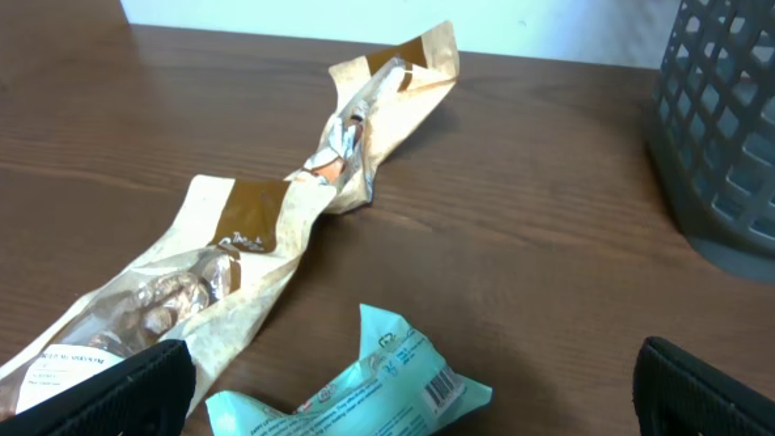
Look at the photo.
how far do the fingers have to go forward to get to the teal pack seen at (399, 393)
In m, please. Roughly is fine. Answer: 0.06 m
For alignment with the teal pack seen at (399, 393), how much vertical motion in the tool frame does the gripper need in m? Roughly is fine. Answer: down: 0.08 m
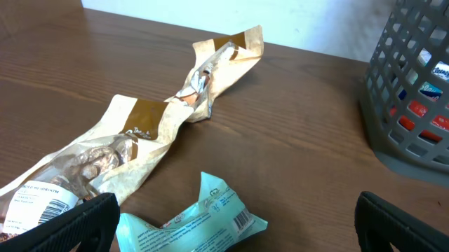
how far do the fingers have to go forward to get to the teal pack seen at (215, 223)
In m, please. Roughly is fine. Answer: 0.06 m
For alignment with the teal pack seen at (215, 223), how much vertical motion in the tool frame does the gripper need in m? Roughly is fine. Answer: down: 0.08 m
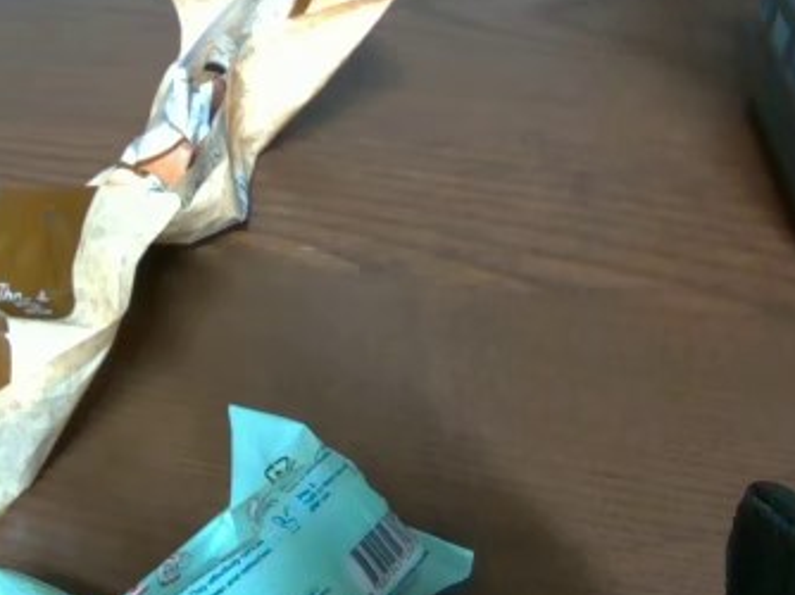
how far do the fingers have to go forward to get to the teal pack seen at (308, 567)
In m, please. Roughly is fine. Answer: 0.07 m
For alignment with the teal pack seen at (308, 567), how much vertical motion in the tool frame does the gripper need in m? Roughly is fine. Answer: down: 0.08 m
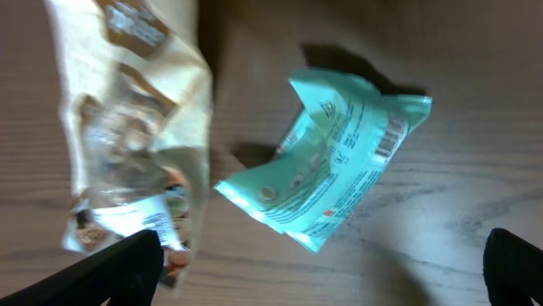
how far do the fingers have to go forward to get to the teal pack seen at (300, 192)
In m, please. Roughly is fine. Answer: 0.08 m
